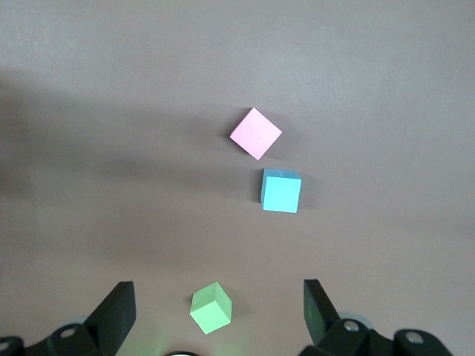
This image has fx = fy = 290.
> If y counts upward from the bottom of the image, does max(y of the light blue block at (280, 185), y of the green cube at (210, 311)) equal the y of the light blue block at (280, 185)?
Yes.
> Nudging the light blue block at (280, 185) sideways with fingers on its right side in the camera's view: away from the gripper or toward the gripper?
Toward the gripper.
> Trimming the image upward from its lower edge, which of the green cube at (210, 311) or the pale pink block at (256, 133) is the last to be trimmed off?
The pale pink block.
